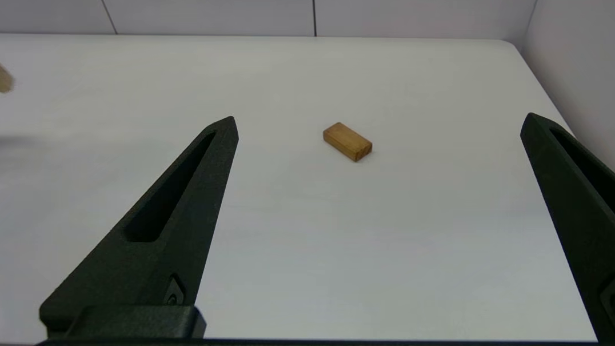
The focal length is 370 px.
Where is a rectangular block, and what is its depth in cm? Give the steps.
Pixel: (348, 141)
Edge pixels: (327, 128), (367, 155)
Size in pixels = sqrt((367 - 327)^2 + (155 - 128)^2) = 48 px
True size: about 6.1 cm
Depth = focal length * true size / size in pixels = 370 * 6.1 / 48 = 47.0 cm
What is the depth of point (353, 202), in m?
0.387
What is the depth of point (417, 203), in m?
0.385
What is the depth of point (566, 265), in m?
0.327
